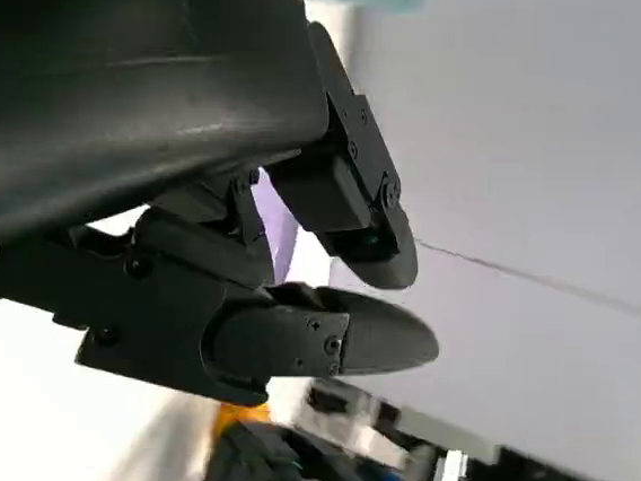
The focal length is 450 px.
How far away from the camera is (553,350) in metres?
0.680

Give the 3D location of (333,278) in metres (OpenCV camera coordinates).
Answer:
(0.023, 0.066, 0.771)

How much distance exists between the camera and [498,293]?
67.0cm

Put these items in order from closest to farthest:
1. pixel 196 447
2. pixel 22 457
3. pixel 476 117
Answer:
pixel 22 457, pixel 196 447, pixel 476 117

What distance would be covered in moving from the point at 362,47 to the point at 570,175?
1.025ft

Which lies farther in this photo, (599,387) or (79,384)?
(599,387)

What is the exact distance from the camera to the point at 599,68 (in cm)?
48.8

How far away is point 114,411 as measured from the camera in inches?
11.11

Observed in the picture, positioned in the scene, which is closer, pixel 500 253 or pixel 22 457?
pixel 22 457

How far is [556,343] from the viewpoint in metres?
0.673

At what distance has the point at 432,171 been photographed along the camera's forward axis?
62.0 cm

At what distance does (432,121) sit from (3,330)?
1.727 feet

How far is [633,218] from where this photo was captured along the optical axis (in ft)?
1.779

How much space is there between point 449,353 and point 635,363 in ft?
0.907

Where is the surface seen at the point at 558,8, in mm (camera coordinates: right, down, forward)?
(260, -255, 479)

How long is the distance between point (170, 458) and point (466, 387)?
1.895 feet

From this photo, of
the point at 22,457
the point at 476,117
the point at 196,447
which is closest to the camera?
the point at 22,457

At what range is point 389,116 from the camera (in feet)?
2.010

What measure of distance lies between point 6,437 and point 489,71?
562 millimetres

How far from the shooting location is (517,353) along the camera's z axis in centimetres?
71.1

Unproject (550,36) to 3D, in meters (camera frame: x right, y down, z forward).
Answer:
(0.258, -0.230, 0.491)

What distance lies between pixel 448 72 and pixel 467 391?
55.2 centimetres

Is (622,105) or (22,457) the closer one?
(22,457)
